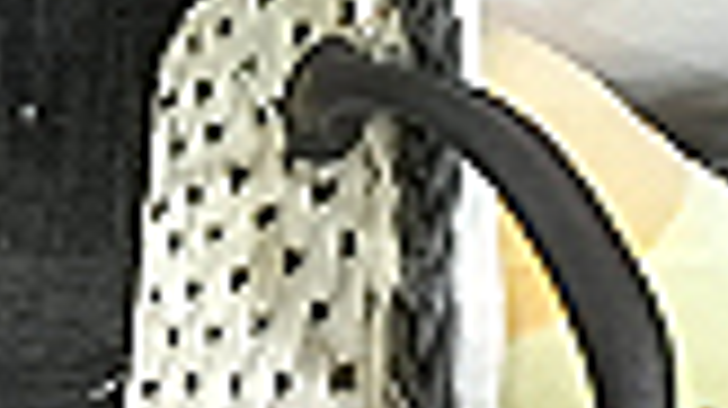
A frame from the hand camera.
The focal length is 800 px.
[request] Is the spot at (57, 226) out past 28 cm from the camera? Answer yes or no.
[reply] yes
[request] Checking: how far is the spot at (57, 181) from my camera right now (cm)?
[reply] 41.8 cm
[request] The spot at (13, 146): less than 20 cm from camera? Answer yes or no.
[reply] no
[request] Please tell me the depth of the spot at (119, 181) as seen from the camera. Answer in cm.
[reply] 43.3 cm
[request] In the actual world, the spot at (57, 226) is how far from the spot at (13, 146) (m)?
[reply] 0.045 m
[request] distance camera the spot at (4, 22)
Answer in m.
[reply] 0.400 m
